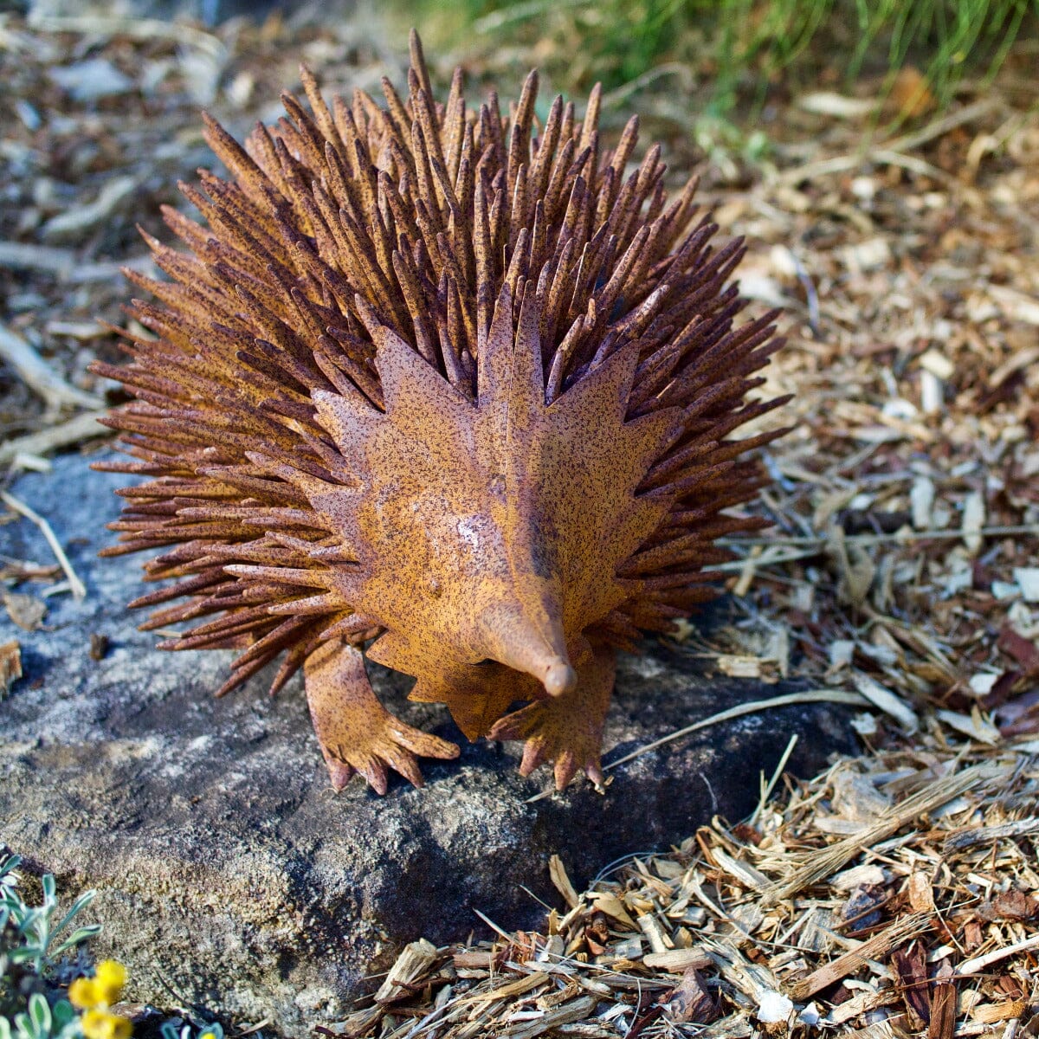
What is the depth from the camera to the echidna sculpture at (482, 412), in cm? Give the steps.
Edge pixels: (416, 37), (416, 783)
True size across the line of sight ≈ 28.8 cm
Apparent size = 783 − 37 = 746 px
Focal length ≈ 2380 px
Distance from the camera = focal length × true size ÷ apparent size = 2380 × 28.8 ÷ 746 = 91.9 cm
